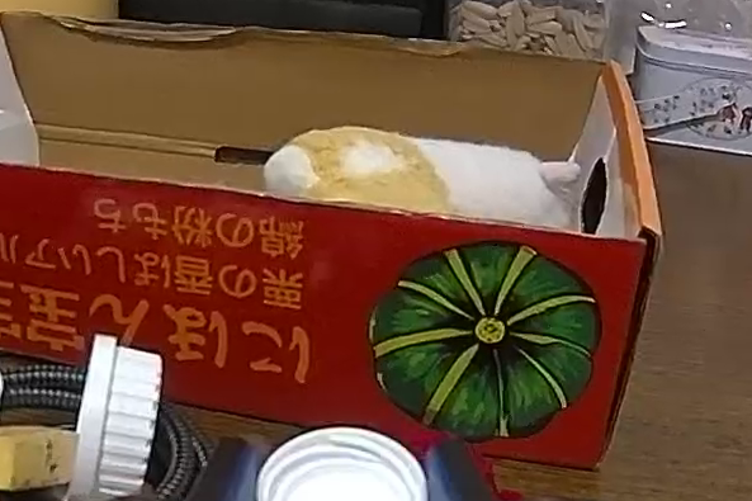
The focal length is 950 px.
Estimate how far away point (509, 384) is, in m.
0.244
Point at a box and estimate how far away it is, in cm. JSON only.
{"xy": [19, 180], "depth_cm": 25.2}
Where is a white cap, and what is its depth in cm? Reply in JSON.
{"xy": [124, 381], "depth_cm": 20.4}
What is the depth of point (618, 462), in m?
0.257
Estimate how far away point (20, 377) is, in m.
0.236
